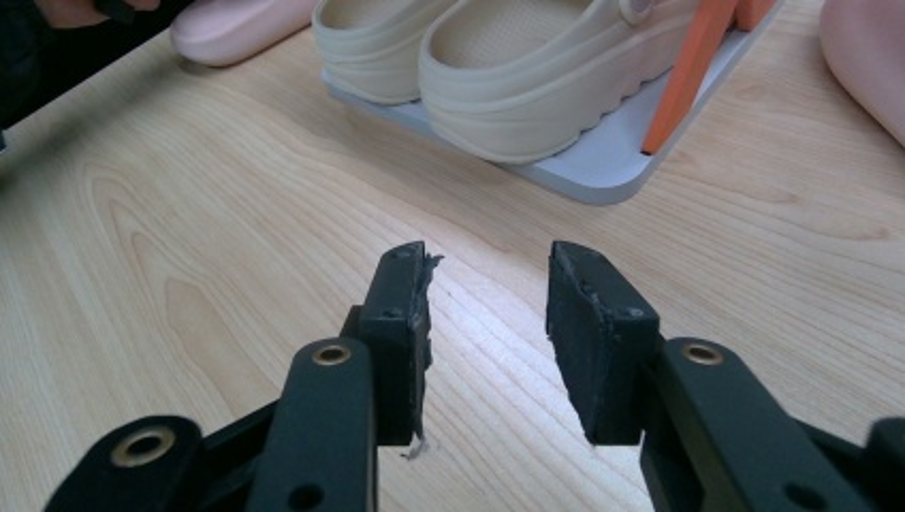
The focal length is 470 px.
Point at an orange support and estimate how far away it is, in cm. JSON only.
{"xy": [692, 65], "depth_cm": 19.9}
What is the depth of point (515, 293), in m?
0.209
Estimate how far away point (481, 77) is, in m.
0.201
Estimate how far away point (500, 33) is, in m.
0.249
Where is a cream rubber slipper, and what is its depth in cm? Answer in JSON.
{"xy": [532, 65], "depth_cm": 19.8}
